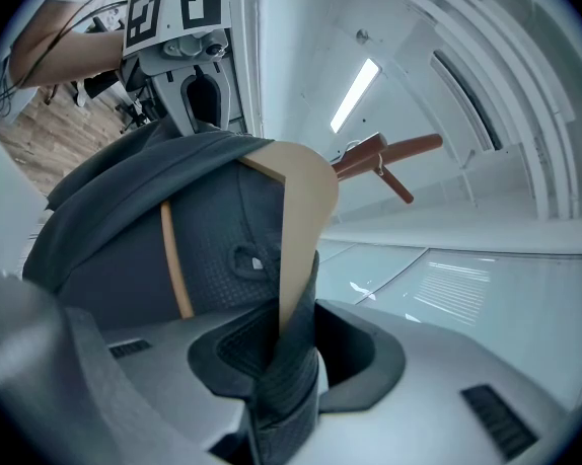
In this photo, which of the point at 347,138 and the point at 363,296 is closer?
the point at 363,296

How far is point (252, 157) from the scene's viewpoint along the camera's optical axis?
127 millimetres

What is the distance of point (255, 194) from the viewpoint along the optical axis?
124 mm

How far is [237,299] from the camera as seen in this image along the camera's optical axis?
10.3 centimetres

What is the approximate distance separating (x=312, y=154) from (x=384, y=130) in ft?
5.945

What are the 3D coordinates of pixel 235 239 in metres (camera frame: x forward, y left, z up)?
(0.114, 0.042, -0.006)

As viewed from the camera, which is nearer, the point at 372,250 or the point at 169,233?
the point at 169,233

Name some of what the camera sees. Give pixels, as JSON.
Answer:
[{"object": "wooden hanger", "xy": [302, 211]}]

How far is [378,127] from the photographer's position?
1309 mm

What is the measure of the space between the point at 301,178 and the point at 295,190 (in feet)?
0.040

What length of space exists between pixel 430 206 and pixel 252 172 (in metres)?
1.810

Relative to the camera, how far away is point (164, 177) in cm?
11.8

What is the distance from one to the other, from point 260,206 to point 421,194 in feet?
5.917

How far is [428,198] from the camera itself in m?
1.180

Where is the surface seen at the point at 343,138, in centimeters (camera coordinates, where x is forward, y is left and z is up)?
(186.9, -72.9, 133.0)

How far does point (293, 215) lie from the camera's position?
0.112m

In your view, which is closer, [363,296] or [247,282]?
[247,282]

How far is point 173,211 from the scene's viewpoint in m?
0.121
